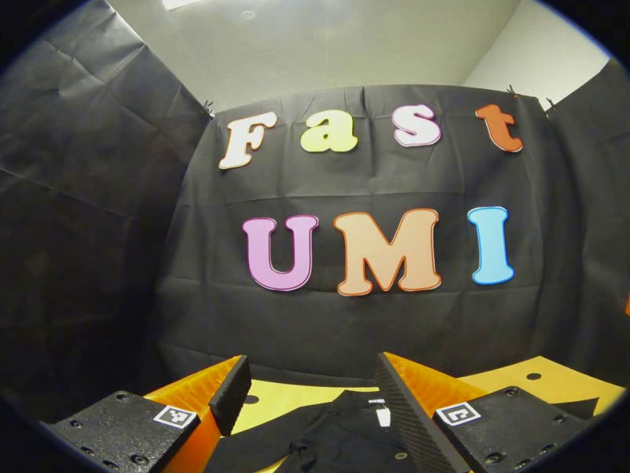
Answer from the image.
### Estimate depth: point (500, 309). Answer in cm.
60.7 cm

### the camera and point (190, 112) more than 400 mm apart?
yes

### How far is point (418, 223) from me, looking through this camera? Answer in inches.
30.1 in

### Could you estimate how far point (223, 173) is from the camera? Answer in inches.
40.9 in

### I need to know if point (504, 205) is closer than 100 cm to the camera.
yes

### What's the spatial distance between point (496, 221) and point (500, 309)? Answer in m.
0.338 m

